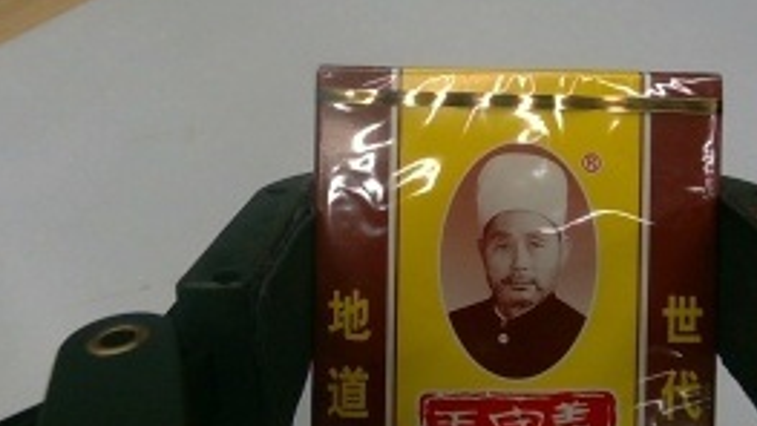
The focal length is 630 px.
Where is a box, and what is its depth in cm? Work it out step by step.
Position in the image: (519, 185)
Edges: (316, 295), (711, 302)
Size in the image = √((711 − 316)² + (302 − 295)²) = 395 px
Real size ≈ 5.8 cm
Depth = focal length × real size / size in the image = 630 × 5.8 / 395 = 9.3 cm
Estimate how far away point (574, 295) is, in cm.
9.1
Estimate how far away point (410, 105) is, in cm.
9.3
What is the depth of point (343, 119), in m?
0.09
